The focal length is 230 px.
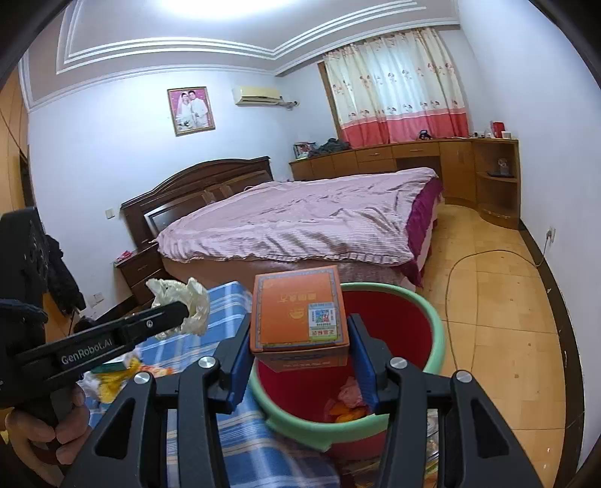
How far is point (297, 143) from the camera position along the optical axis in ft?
11.557

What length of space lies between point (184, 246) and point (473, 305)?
1824 mm

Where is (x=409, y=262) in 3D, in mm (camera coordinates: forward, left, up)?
(628, -318, -3)

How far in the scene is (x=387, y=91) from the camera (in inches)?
91.67

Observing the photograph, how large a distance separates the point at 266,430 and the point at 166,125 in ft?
9.195

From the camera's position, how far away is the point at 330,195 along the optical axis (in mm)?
1439

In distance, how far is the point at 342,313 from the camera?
101 millimetres

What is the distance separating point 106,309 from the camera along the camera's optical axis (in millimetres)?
1609

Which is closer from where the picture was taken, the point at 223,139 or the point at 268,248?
the point at 268,248

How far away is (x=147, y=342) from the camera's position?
1.235 ft

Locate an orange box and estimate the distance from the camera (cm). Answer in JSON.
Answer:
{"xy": [299, 308], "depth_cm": 10.5}

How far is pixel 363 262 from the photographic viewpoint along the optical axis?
0.667 m

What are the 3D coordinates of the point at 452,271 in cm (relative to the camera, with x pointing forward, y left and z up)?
(122.5, -94.7, -6.6)

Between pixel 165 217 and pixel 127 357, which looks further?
pixel 165 217

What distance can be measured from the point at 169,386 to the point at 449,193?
2954mm

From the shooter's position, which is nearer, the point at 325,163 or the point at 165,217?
the point at 165,217

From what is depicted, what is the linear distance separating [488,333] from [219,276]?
136.3cm

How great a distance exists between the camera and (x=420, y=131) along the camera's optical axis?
2.349 metres
